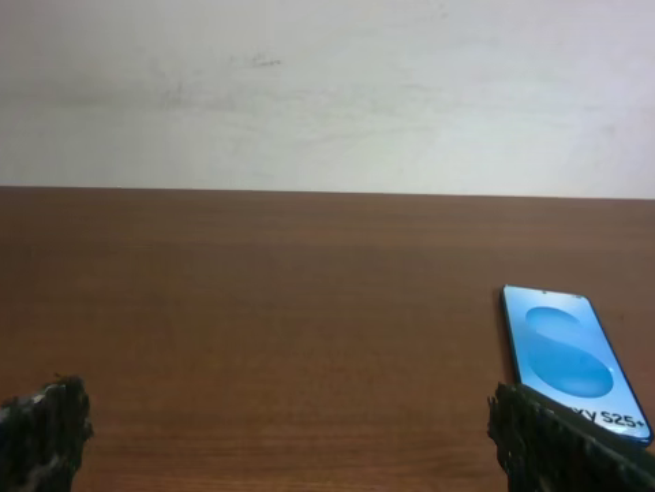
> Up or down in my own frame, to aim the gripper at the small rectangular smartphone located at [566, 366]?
In the end effector's frame, the vertical direction toward the small rectangular smartphone located at [566, 366] is down.
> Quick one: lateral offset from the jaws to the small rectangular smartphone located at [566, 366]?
I need to move sideways to line up with the small rectangular smartphone located at [566, 366], and the move is 20.4 centimeters to the right.
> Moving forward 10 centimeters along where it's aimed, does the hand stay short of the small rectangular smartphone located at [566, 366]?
Yes
